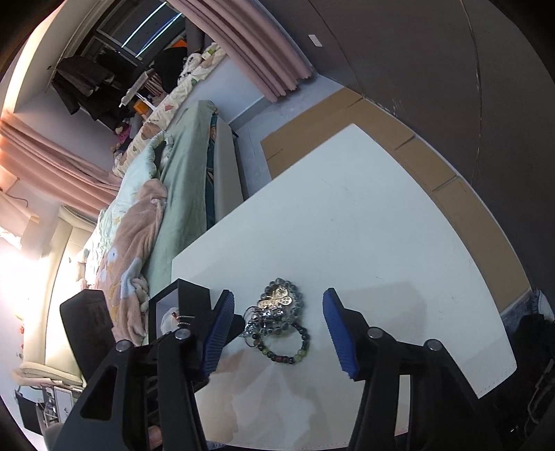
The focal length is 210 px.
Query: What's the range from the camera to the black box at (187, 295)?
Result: about 27.5 cm
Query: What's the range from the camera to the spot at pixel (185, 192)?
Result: about 62.5 cm
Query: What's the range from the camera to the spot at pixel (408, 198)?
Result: about 18.8 cm
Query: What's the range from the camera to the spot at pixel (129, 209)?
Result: about 59.9 cm
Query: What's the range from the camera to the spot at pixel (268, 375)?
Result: about 20.4 cm
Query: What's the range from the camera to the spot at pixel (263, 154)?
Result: about 123.4 cm
